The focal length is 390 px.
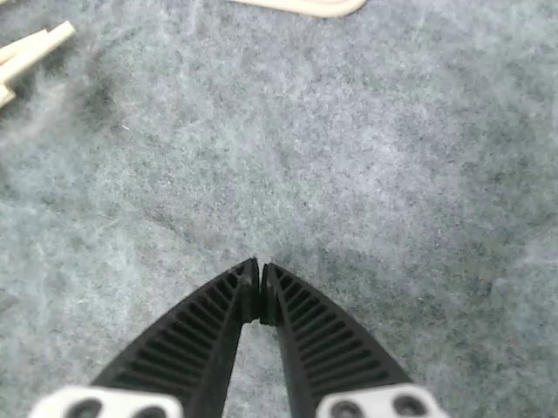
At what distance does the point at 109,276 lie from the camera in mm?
142

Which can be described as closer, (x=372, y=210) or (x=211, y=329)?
(x=211, y=329)

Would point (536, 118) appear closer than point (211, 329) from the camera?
No

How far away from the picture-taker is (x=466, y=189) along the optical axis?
0.473 feet

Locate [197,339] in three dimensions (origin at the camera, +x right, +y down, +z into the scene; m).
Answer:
(-0.021, 0.031, 0.093)

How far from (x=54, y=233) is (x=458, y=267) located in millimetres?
146

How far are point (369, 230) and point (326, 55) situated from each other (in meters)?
0.070

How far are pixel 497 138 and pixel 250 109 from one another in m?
0.093

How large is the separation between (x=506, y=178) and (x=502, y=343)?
0.058 meters

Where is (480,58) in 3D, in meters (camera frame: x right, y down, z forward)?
(0.074, -0.058, 0.151)

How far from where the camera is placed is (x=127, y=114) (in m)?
0.152

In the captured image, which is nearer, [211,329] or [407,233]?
[211,329]

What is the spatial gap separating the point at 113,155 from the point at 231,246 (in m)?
0.057

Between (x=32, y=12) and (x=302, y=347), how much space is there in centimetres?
17.2

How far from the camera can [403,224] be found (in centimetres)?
14.3

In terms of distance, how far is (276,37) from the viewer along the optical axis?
0.155 metres

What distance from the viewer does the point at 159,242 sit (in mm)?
144

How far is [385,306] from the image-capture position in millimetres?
138

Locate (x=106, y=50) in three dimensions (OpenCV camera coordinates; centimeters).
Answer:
(-7.2, -6.3, 15.7)

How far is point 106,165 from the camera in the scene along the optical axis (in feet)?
0.489

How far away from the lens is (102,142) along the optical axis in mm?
151
